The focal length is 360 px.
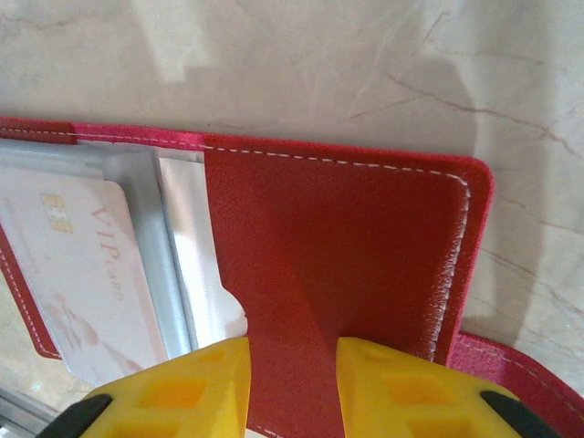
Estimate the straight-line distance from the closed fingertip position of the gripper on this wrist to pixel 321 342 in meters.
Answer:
0.008

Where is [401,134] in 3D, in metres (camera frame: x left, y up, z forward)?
(-0.021, 0.016, 0.068)

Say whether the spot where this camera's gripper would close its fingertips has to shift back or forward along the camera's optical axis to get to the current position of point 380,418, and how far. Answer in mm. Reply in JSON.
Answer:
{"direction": "back", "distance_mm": 37}

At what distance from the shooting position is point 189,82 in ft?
0.263

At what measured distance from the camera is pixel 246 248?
0.089 meters

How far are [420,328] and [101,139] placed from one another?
0.302 ft

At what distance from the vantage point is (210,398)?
0.062 m

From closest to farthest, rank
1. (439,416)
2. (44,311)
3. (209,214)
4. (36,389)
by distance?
(439,416), (209,214), (44,311), (36,389)

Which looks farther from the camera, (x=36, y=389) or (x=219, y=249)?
(x=36, y=389)

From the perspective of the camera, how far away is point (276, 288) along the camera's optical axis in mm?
92

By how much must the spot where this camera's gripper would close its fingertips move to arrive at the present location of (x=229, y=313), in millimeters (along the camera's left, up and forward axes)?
(18, 8, 9)

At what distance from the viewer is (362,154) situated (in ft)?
0.228

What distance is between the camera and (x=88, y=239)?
0.097 m

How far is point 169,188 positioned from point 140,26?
0.122 feet

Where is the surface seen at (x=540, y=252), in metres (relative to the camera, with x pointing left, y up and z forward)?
(-0.048, -0.006, 0.067)

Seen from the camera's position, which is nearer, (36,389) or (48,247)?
(48,247)

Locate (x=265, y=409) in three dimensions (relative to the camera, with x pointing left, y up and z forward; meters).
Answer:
(0.007, -0.062, 0.117)

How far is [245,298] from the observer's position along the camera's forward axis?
0.097 meters

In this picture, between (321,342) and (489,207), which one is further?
(321,342)

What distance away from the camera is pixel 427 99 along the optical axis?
0.063 metres

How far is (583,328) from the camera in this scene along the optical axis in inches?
2.77

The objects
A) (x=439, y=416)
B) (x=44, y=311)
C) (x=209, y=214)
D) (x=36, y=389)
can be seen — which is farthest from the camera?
(x=36, y=389)

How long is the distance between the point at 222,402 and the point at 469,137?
0.064 meters

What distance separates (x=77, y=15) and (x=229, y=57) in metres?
0.042

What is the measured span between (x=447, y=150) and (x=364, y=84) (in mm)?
20

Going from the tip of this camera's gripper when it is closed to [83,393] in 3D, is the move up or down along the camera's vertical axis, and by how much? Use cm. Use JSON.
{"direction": "down", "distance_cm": 5.4}
